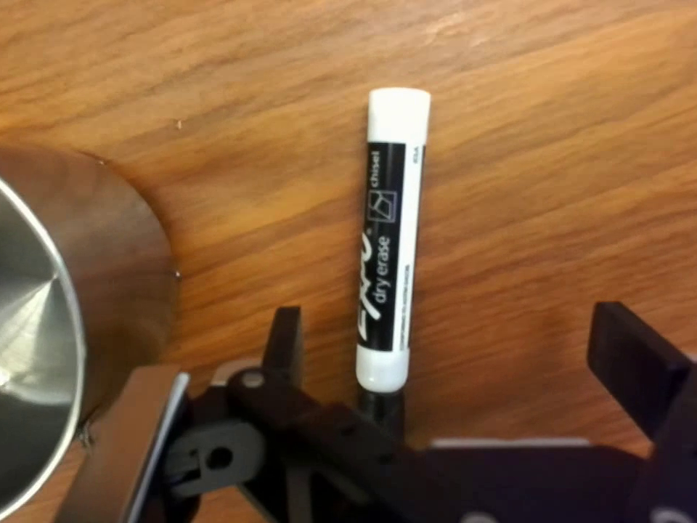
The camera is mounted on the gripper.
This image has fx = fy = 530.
<question>What's the depth to the surface at (673, 78) (inches)?</question>
<answer>approximately 6.5 in</answer>
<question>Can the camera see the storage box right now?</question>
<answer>no</answer>
<question>How far is the marker from me, looking through this camera (inches)?</question>
<answer>approximately 6.4 in</answer>
